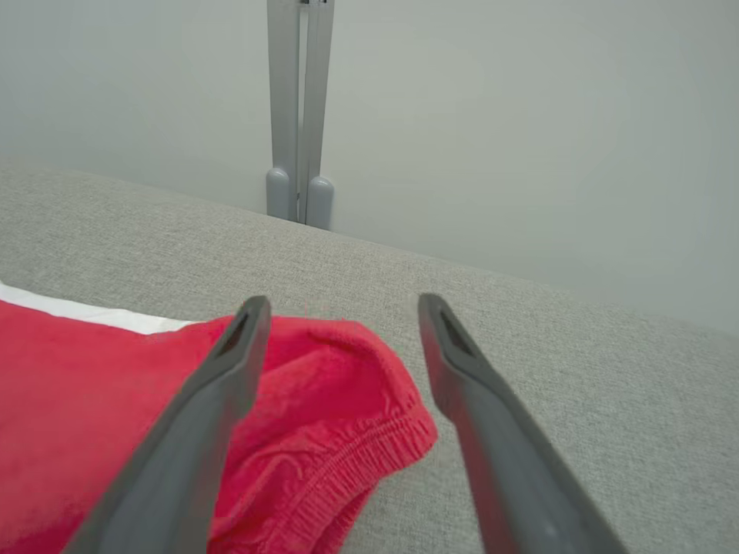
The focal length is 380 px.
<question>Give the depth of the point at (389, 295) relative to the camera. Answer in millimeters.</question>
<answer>276 mm</answer>
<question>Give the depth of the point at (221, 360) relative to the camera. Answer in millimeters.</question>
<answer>81 mm</answer>
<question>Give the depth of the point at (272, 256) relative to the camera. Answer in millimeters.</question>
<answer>282 mm</answer>
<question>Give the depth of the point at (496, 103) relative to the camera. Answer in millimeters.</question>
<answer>469 mm</answer>
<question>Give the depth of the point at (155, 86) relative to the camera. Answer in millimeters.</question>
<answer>502 mm</answer>
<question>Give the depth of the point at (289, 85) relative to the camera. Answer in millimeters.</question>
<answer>485 mm</answer>
